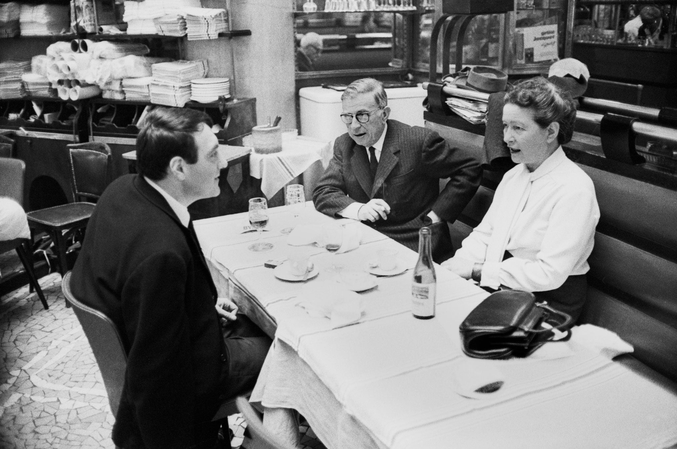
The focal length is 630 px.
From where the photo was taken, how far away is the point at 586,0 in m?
6.01

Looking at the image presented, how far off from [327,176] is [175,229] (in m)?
1.57

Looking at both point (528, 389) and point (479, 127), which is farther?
point (479, 127)

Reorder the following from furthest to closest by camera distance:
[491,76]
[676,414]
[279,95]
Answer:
[279,95], [491,76], [676,414]

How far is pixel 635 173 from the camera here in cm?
231

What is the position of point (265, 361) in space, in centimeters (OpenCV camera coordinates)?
(-22, 42, 196)

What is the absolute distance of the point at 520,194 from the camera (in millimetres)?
2525

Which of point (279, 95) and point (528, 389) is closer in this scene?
point (528, 389)

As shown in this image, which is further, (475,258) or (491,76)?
(491,76)

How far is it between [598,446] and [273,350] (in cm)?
95

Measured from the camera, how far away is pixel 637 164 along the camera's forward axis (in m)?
2.32

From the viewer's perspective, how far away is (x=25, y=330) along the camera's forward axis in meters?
4.08

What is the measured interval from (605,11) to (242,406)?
19.4 feet

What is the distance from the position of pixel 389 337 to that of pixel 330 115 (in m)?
3.92

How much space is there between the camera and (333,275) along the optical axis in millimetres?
2273

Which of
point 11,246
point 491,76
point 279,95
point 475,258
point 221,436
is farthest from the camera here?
point 279,95

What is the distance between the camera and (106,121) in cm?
580

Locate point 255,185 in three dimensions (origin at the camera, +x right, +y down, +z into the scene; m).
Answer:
(-0.66, -0.31, 5.03)

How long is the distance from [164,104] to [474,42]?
2.90m

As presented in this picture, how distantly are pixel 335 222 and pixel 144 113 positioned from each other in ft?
10.4

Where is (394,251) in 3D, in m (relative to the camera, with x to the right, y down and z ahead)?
(0.22, 0.10, 2.46)

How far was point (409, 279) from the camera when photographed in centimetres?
222

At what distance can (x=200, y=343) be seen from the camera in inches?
77.8
